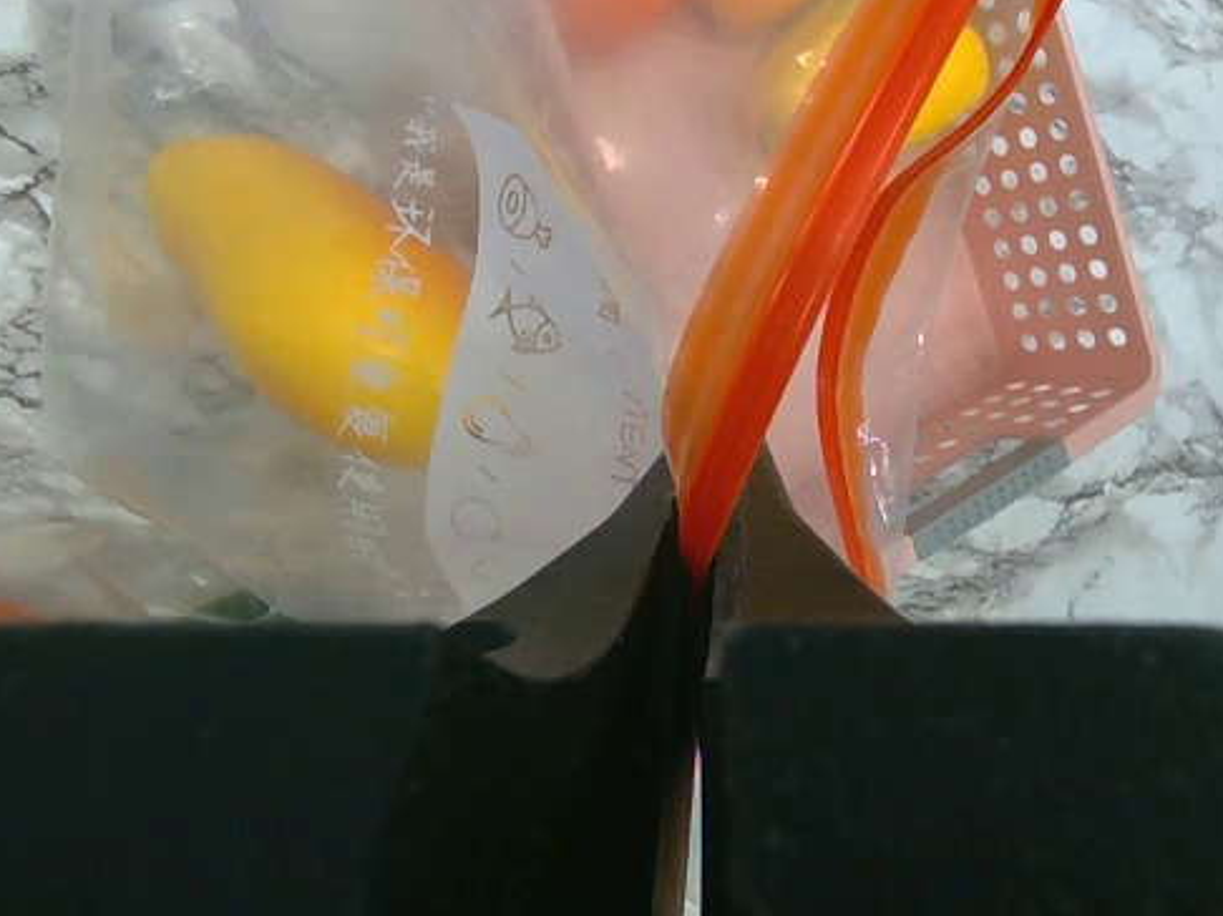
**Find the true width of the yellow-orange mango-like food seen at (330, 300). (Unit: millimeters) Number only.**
65

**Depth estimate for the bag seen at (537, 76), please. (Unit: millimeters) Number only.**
342

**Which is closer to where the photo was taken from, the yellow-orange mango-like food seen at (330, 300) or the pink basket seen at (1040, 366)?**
yellow-orange mango-like food

